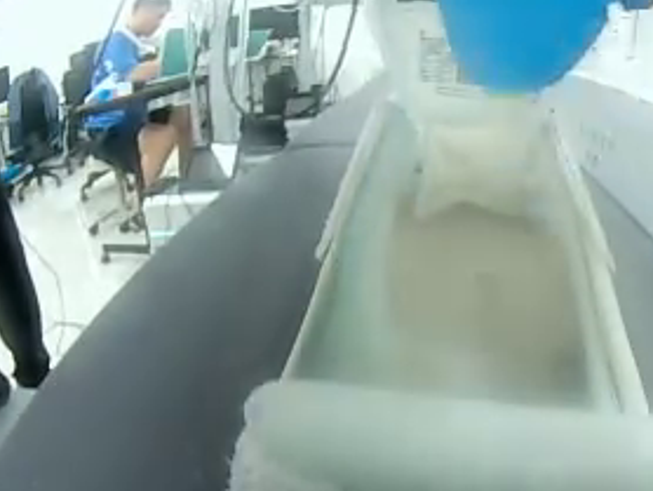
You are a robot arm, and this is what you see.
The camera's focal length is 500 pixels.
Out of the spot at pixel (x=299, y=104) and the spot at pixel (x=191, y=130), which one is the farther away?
the spot at pixel (x=299, y=104)
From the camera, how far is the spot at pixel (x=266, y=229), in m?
0.37 m
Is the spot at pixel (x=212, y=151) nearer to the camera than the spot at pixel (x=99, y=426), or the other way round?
the spot at pixel (x=99, y=426)
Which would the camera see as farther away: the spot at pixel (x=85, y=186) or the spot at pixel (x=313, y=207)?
the spot at pixel (x=85, y=186)
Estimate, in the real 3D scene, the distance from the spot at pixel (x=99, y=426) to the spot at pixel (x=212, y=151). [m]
1.96 m
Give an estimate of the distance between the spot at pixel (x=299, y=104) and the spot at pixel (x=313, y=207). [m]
3.14 m
